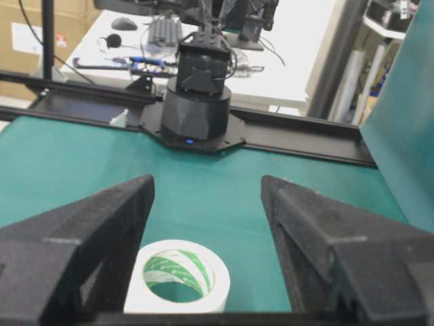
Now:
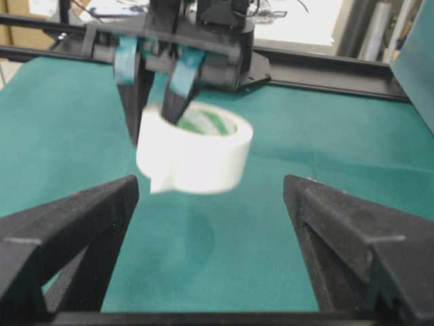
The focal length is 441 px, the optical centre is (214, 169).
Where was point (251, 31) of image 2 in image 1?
[228, 98]
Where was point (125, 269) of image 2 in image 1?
out of view
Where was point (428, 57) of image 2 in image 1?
[393, 126]
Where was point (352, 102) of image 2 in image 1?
[323, 167]
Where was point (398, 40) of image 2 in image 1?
[371, 87]
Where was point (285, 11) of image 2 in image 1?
[263, 67]
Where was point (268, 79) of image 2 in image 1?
[243, 142]
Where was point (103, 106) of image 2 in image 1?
[82, 171]
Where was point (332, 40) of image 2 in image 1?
[306, 95]
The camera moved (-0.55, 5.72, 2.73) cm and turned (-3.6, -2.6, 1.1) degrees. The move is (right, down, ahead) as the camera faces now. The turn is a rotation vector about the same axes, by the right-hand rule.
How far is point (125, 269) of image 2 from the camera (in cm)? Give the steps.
In image 1: out of view, so can't triangulate
Depth by eye ≈ 40.2 cm
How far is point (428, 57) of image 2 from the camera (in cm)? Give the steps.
In image 1: (393, 126)
Lens distortion: small
With the camera's turn undone = (393, 126) rotated by (3.6, 2.6, -1.1) degrees = (417, 93)
Parallax in y = 93 − 57 = 36 px
Pixels from centre = 93 − 169 = -76 px
Depth = (focal length × move down − pixels from centre × move ahead) ÷ parallax = (441 × 5.72 − (-76) × 2.73) ÷ 36 = (2522.52 − (-207.48)) ÷ 36 = 2730 ÷ 36 = 75.8 cm
